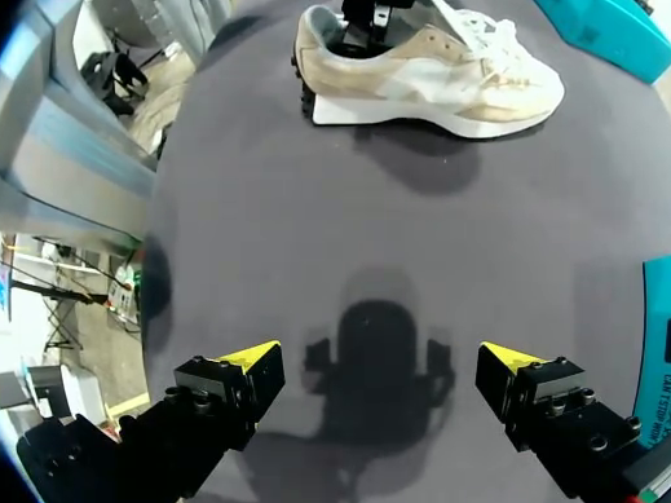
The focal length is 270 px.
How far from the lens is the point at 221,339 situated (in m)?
0.250

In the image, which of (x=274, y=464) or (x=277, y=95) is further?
(x=277, y=95)

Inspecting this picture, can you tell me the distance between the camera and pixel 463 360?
0.208 m

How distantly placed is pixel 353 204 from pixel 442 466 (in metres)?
0.276

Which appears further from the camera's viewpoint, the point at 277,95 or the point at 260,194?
the point at 277,95

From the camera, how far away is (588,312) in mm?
187

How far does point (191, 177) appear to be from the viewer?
0.290 m

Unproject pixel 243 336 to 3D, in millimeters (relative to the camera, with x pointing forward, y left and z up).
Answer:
(246, 92, -82)

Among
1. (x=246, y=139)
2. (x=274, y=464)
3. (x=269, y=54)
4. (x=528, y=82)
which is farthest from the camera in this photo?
(x=269, y=54)

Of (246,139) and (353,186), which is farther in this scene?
(246,139)

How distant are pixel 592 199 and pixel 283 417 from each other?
16.22 inches

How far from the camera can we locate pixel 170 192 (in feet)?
0.963

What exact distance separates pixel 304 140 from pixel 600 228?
351 mm

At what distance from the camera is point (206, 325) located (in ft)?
0.837

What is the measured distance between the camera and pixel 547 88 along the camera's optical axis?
178 millimetres

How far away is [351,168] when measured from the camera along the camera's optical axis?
0.256 m

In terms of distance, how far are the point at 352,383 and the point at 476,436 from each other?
0.445 feet

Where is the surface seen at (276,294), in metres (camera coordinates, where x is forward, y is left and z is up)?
(0.247, 0.056, -0.039)

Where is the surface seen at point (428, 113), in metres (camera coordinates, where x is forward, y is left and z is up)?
(0.227, -0.086, 0.135)

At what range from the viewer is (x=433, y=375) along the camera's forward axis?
21.1 centimetres

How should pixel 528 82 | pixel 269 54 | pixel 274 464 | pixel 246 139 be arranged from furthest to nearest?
1. pixel 269 54
2. pixel 246 139
3. pixel 274 464
4. pixel 528 82

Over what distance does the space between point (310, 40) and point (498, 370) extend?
26.0cm

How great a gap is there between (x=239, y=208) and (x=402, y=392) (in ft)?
0.779
